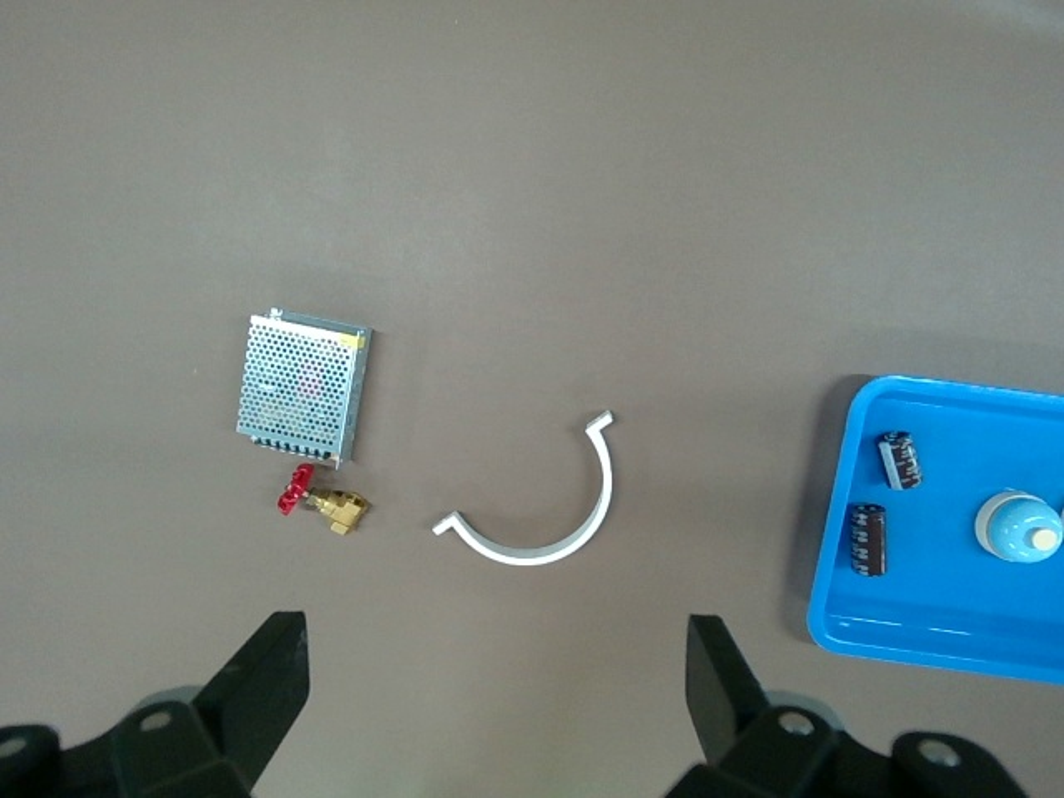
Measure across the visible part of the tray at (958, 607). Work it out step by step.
True size: about 26.3 cm
Edge pixels: (933, 665), (968, 385)
Size in the image = sqrt((968 - 933)^2 + (665 - 385)^2) = 282 px
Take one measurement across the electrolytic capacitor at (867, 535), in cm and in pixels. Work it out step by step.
True size: about 6.6 cm
Edge pixels: (867, 504), (867, 576)
Size in the image = 576 - 504 = 72 px
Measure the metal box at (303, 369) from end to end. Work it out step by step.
True size: about 12.4 cm
Edge pixels: (289, 452), (312, 317)
Size in the image = sqrt((312 - 289)^2 + (452 - 317)^2) = 137 px
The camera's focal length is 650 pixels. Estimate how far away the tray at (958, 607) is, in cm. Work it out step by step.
Depth = focal length * true size / size in the image = 650 * 26.3 / 282 = 60.6 cm
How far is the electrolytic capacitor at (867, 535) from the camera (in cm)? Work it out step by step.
Depth = focal length * true size / size in the image = 650 * 6.6 / 72 = 59.6 cm
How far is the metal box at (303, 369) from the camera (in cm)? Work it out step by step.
Depth = focal length * true size / size in the image = 650 * 12.4 / 137 = 58.8 cm
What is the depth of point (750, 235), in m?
0.575
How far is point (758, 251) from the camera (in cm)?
57.7
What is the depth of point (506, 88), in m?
0.567
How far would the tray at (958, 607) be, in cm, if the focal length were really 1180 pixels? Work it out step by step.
Depth = focal length * true size / size in the image = 1180 * 26.3 / 282 = 110.0 cm
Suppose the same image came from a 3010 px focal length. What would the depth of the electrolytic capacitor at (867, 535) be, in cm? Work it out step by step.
Depth = focal length * true size / size in the image = 3010 * 6.6 / 72 = 275.9 cm
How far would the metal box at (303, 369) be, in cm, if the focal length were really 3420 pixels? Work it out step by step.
Depth = focal length * true size / size in the image = 3420 * 12.4 / 137 = 309.5 cm
